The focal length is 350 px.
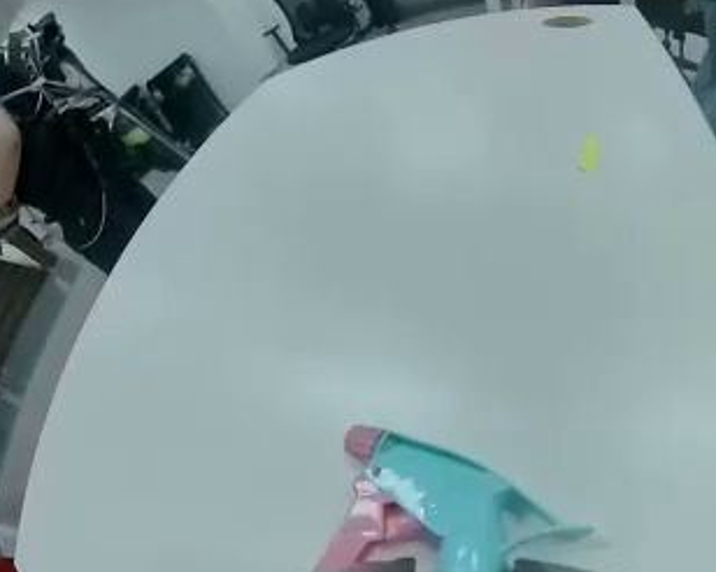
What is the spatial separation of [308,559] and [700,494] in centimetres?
15.7

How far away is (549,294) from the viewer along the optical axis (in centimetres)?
14.1

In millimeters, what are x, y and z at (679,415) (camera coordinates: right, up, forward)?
(113, -40, 85)

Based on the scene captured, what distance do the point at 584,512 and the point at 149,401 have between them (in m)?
0.276

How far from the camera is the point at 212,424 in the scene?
19.1 centimetres

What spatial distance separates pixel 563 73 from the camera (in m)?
0.260

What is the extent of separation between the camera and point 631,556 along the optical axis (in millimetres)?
66

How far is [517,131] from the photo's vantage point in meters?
0.227

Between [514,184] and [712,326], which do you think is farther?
[514,184]

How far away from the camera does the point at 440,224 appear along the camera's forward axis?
200 millimetres

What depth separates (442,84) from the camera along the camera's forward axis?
1.063 ft

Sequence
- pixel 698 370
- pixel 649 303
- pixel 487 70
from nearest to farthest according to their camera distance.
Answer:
pixel 698 370
pixel 649 303
pixel 487 70

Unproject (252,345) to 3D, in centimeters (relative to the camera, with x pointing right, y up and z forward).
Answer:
(-6.4, -3.3, 21.5)

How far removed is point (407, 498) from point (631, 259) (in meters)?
0.143

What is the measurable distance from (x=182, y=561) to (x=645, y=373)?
0.786ft

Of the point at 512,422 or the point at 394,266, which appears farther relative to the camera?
the point at 394,266

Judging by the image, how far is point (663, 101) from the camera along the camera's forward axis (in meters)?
0.191

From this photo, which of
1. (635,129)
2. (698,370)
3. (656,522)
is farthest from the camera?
(635,129)

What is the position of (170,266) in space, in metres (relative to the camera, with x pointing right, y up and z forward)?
(-0.179, 0.025, 0.347)

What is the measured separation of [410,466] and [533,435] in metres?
0.049

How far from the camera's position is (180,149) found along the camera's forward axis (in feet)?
11.422

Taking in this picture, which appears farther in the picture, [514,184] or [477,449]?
[514,184]

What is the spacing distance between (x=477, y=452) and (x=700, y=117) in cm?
26.6
